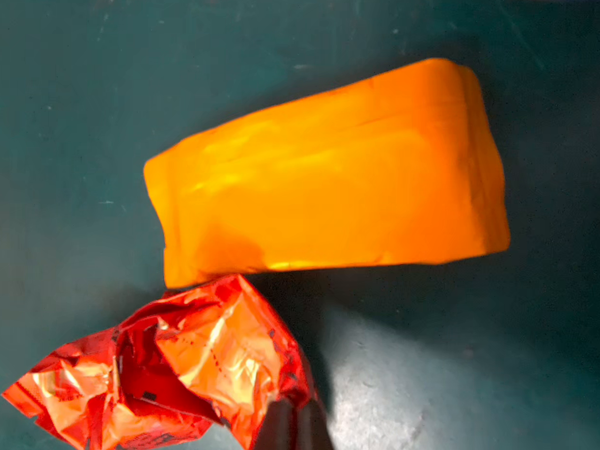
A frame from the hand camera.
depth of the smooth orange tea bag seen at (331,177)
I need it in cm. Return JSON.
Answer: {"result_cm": 11.1}
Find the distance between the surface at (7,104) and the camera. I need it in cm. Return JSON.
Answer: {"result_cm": 19.0}
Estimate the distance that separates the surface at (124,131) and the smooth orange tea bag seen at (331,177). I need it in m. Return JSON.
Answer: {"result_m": 0.123}
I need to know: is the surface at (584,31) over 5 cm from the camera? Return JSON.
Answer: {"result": true}
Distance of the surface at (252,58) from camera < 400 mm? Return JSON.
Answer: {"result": true}
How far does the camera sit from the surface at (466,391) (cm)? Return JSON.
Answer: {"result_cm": 12.8}
